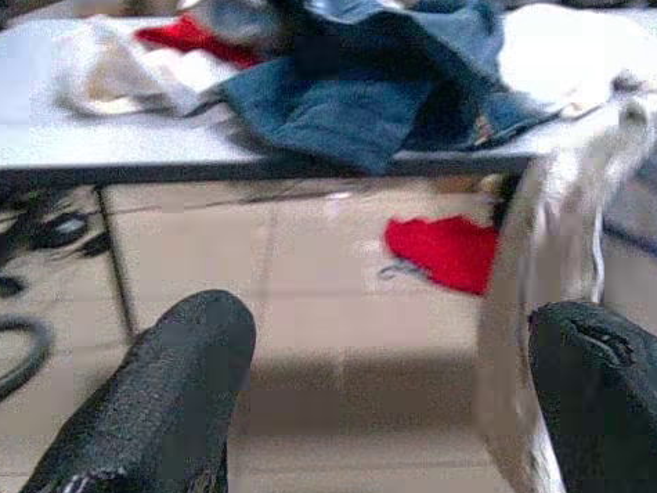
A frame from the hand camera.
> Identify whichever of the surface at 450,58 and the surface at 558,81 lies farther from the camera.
surface at 558,81
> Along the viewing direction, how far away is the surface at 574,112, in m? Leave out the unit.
0.505
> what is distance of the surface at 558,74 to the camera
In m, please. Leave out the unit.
0.504
